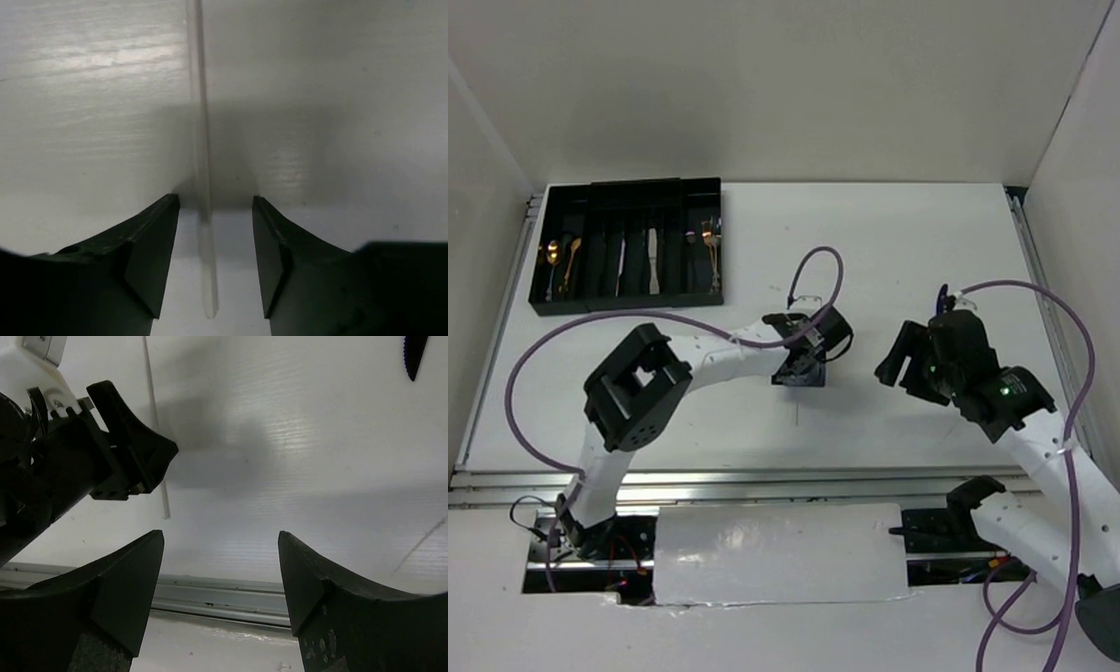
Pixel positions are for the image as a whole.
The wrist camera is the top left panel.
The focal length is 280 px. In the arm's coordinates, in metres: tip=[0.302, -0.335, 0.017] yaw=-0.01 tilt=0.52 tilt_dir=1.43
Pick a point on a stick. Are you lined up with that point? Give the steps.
Stick: pixel (198, 105)
Going straight down, the gripper lands at: (212, 199)
Offset right in the picture: about -0.007 m
Offset up in the picture: about 0.051 m
Picture right, in the arm's axes = (cos(yaw), sin(yaw)) = (cos(-0.01), sin(-0.01)) = (1.000, -0.010)
Picture up, in the arm's axes = (-sin(yaw), cos(yaw)) = (0.010, 1.000)
Move = offset right * picture right + offset up * picture up = -0.007 * (1.000, -0.010) + 0.051 * (0.010, 1.000) = (-0.006, 0.051) m
New position = tip + move = (0.302, -0.335) + (-0.006, 0.051) = (0.296, -0.284) m
Length of the move = sqrt((-0.006)^2 + 0.051^2) = 0.051 m
Lined up (within 0.02 m)? 0.051 >= 0.02, so no
